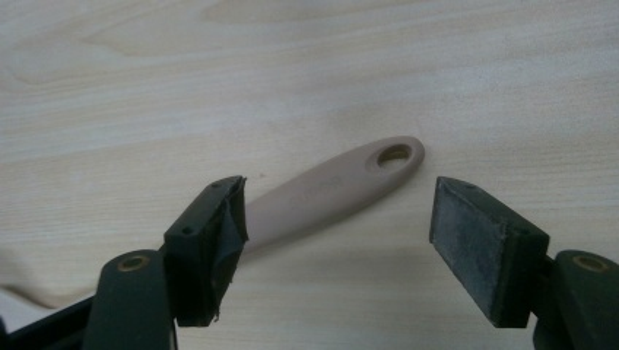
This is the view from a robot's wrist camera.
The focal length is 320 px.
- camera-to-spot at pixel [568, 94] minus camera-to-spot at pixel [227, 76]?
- About -4.0 cm.
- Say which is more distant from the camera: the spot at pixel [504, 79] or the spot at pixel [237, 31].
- The spot at pixel [237, 31].
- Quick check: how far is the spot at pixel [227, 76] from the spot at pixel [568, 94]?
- About 15.6 cm.
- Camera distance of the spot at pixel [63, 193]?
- About 19.1 cm.
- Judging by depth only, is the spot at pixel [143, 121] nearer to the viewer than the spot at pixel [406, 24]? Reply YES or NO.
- NO.
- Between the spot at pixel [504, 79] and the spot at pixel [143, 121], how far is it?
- About 18.3 cm.
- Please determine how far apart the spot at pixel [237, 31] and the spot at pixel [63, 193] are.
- About 14.4 cm.
